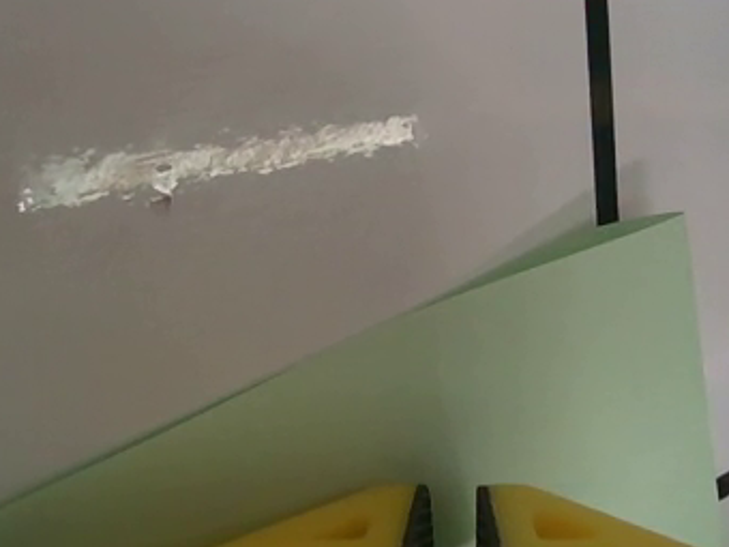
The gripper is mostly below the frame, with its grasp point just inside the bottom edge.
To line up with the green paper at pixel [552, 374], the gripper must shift right.
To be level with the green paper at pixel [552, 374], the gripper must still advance 1.5 cm.
